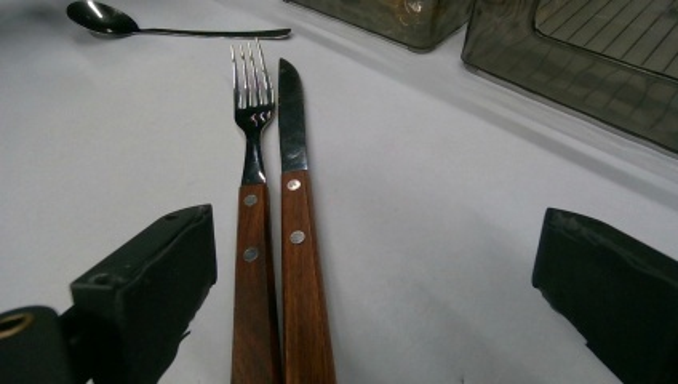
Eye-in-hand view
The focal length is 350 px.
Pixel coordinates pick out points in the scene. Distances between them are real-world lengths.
1. Checking: how far is pixel (35, 116) from pixel (259, 42)?
15.3 centimetres
2. Give a pixel on a fork, and its distance along the optical axis in centimeters. (Use "missing" if it's out of view.)
(255, 232), 14.0 centimetres
